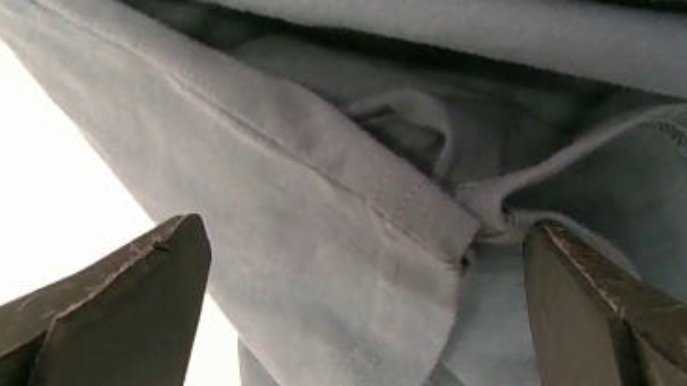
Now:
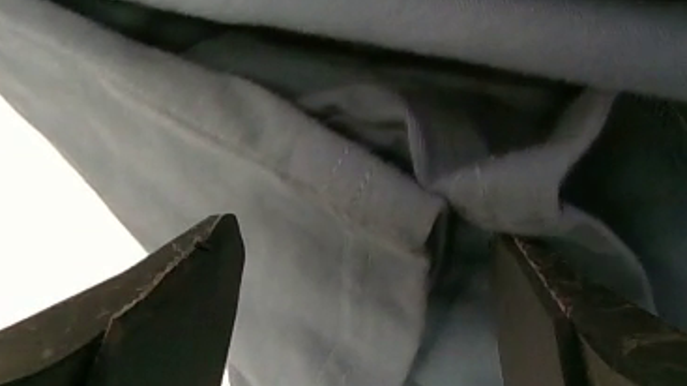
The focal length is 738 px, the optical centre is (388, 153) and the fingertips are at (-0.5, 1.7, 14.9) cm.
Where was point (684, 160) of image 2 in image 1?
out of view
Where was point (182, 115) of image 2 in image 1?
[243, 117]
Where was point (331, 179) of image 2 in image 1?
[380, 188]
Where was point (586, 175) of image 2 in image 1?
[607, 176]
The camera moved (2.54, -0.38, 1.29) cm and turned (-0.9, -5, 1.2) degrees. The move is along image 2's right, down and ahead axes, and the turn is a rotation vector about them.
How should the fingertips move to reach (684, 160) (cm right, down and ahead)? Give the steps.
Same point in image 1: out of view, so can't triangulate
Depth by eye ≈ 13.6 cm
Right of the camera = (x - centre x) × depth / focal length = (684 - 388) × 13.6 / 738 = 5.5 cm
Down from the camera = (y - centre y) × depth / focal length = (160 - 153) × 13.6 / 738 = 0.1 cm
From the fingertips = (right, down, depth) - fingertips = (5.5, 0.1, 13.6) - (-0.5, 1.7, 14.9) = (6.0, -1.6, -1.3) cm
Is that point where the fingertips would close? no
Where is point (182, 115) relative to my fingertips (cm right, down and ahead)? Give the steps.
Same point in image 1: (243, 117)
Lens distortion: small
Without the rotation = (243, 117) rotated by (0.9, 5, -1.2) degrees = (308, 108)
Disparity in x = 308 - 182 = 126 px
Pixels from centre = 308 - 388 = -80 px
Depth = (focal length × move right - pixels from centre × move ahead) / disparity = (738 × 2.54 - (-80) × 1.29) / 126 = (1874.52 - (-103.2)) / 126 = 1977.72 / 126 = 15.7 cm
Right of the camera = (x - centre x) × depth / focal length = (182 - 388) × 15.7 / 738 = -4.4 cm
Down from the camera = (y - centre y) × depth / focal length = (115 - 153) × 15.7 / 738 = -0.8 cm
From the fingertips = (right, down, depth) - fingertips = (-4.4, -0.8, 15.7) - (-0.5, 1.7, 14.9) = (-3.9, -2.5, 0.8) cm
Is that point where the fingertips would close? no
